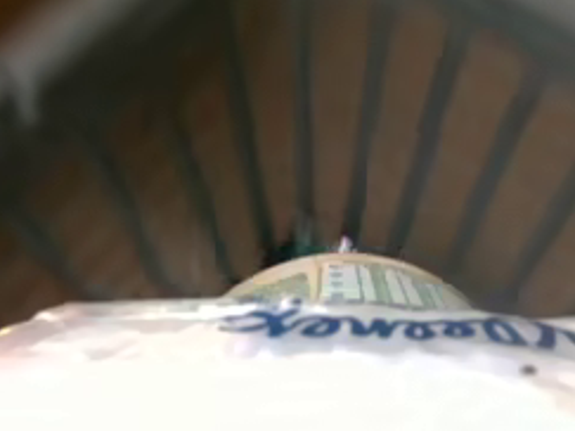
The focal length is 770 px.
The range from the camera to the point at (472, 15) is 0.282 m.
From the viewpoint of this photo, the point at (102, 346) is 0.070 m away.
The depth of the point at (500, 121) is 0.310 m.
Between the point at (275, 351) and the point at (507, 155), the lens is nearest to the point at (275, 351).
